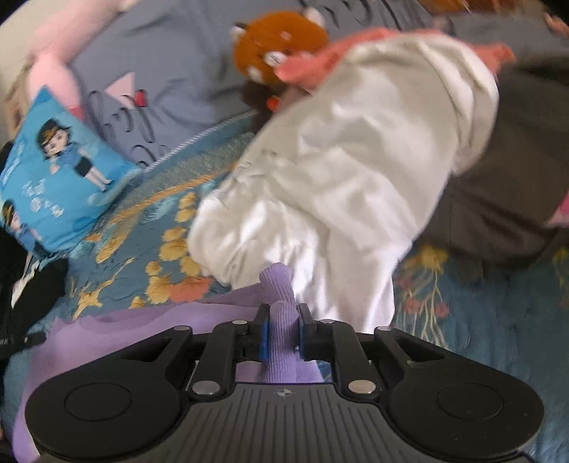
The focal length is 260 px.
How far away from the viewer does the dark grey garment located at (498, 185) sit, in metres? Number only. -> 0.132
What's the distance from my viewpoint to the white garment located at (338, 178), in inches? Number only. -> 8.1
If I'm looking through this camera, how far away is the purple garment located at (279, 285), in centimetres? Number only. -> 14.4
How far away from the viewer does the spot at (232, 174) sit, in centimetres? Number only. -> 34.9
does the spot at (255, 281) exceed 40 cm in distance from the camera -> No
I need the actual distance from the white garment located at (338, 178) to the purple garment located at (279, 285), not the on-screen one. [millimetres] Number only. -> 108
